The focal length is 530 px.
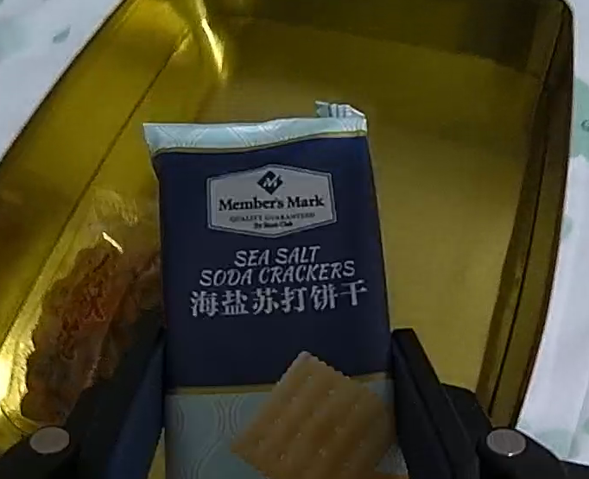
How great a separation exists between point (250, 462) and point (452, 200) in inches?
4.95

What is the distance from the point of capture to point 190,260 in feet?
0.38

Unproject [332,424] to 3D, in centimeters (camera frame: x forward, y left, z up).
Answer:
(10.3, -0.8, -3.8)

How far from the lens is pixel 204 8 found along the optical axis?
0.23 metres

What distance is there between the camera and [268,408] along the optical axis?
10.4cm

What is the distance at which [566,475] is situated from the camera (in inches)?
2.66

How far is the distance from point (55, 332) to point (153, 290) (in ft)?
0.12

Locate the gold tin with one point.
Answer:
(535, 205)

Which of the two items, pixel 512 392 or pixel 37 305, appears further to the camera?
pixel 37 305

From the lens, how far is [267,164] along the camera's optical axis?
4.88 inches

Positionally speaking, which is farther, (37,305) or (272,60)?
(272,60)

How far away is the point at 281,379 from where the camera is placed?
106 millimetres

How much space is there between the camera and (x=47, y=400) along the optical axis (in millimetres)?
157

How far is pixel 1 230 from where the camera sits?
6.69 inches

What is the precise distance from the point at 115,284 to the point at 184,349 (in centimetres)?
6.9

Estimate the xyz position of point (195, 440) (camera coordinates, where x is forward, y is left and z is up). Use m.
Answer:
(0.101, 0.020, -0.041)

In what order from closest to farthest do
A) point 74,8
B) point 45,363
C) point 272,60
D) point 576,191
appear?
point 45,363
point 576,191
point 272,60
point 74,8

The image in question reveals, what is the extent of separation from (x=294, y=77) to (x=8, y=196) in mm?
129
